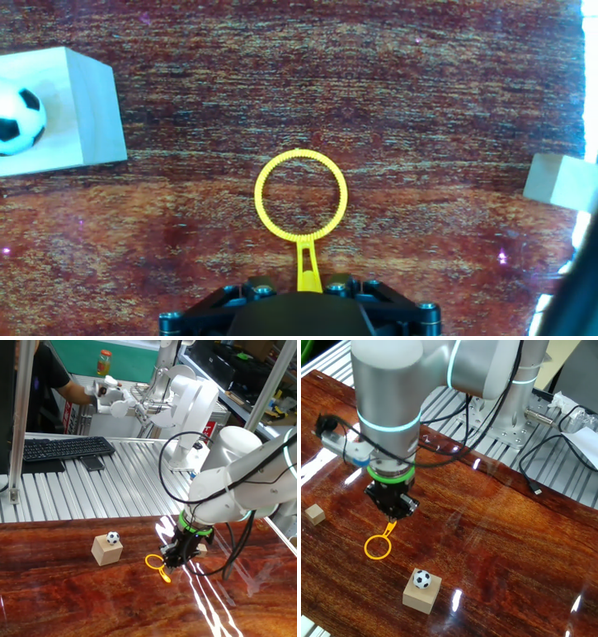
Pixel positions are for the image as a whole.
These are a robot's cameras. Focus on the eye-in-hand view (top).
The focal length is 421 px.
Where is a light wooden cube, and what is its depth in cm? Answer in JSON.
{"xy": [80, 111], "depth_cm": 21.4}
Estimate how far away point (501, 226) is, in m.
0.282
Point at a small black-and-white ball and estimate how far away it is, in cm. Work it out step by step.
Location: (19, 119)
Endpoints: (23, 86), (23, 151)
Size in pixels = 151 − 86 = 65 px
Physical size ≈ 2.9 cm
Depth = focal length × physical size ÷ size in pixels = 421 × 2.9 ÷ 65 = 18.8 cm
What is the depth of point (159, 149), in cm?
26.9
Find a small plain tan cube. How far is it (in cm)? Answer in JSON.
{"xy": [558, 180], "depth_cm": 25.0}
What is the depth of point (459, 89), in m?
0.274
